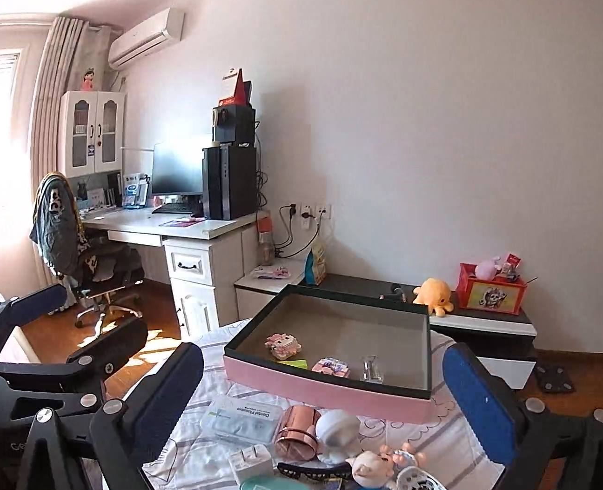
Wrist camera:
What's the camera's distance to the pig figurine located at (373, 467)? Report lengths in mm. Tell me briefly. The camera is separated from the pig figurine located at (373, 467) by 196 mm.
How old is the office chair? Can't tell from the photo.
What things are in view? There is a desk, a monitor, a computer tower, a chair, an air conditioner, a wall cabinet, an open box, an orange plush toy and various small items.
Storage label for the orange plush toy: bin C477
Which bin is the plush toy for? The plush toy goes in bin C477.
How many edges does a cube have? A cube has twelve edges.
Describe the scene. A bright room has a white desk with a monitor and a black computer tower, with a chair beside it. In front, an open box with a few small items sits on a striped cloth, with more small objects scattered near it. Dark gripper parts show at both sides of the view.
